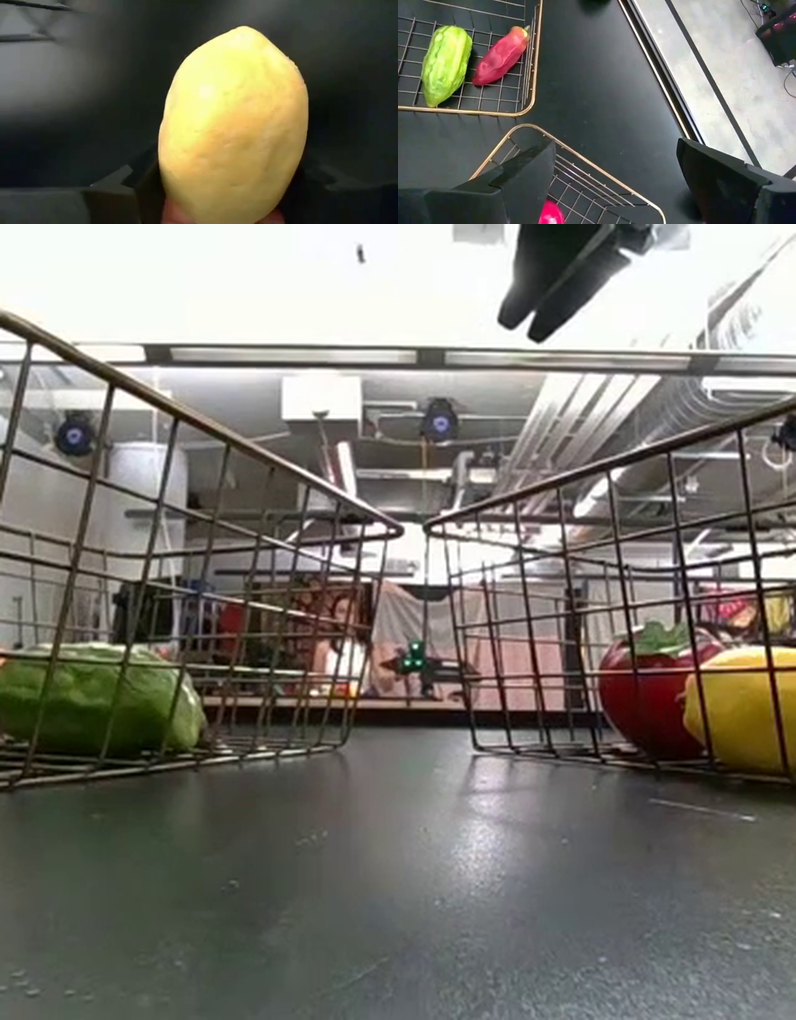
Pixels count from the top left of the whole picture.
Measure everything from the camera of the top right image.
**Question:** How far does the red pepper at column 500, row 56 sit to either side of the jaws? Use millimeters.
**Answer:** Roughly 177 millimeters to the left.

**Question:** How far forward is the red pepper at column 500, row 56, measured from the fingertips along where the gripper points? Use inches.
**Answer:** The red pepper at column 500, row 56: 9.6 inches.

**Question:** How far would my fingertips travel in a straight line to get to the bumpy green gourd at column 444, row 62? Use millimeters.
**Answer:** About 308 millimeters straight-line.

